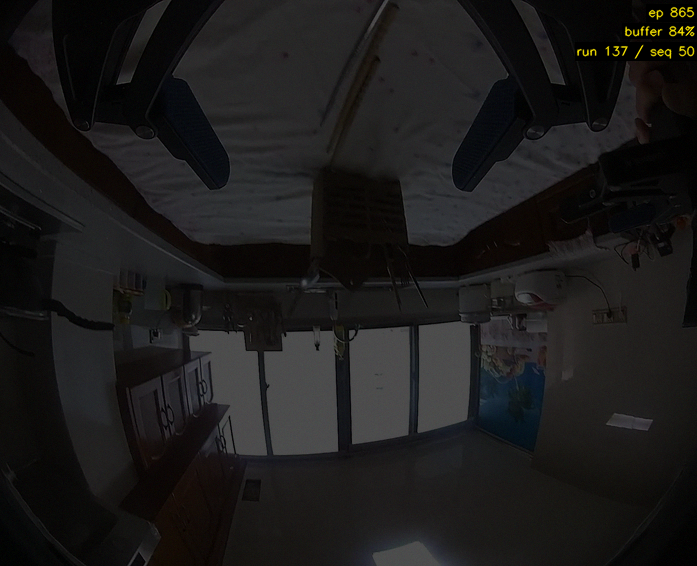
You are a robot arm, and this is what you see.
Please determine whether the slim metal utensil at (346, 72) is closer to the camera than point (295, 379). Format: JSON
{"value": true}
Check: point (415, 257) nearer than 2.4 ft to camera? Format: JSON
{"value": false}
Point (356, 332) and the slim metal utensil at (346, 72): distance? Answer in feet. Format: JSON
{"value_ft": 6.1}
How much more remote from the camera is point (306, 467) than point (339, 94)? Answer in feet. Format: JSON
{"value_ft": 5.0}
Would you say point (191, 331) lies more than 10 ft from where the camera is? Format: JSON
{"value": false}
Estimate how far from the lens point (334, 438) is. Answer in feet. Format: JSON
{"value_ft": 6.6}
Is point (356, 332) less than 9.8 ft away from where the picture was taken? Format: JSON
{"value": true}
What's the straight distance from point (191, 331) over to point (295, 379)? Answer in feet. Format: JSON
{"value_ft": 3.0}
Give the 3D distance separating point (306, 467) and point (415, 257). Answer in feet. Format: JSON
{"value_ft": 6.2}
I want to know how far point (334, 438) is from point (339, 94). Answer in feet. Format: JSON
{"value_ft": 8.0}
